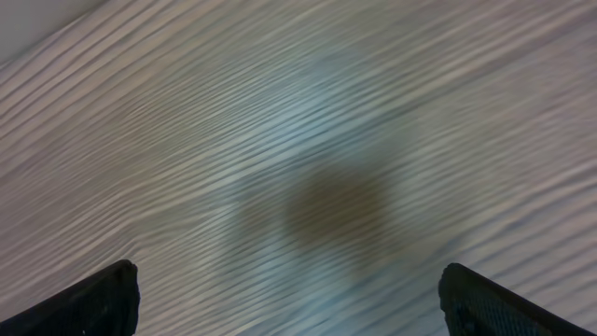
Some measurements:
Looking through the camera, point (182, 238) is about 20.9 centimeters away.
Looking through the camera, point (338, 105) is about 19.7 centimeters away.
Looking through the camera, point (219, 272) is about 20.6 centimeters away.
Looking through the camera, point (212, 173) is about 20.7 centimeters away.
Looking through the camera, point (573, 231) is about 18.2 centimeters away.
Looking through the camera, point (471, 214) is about 18.8 centimeters away.
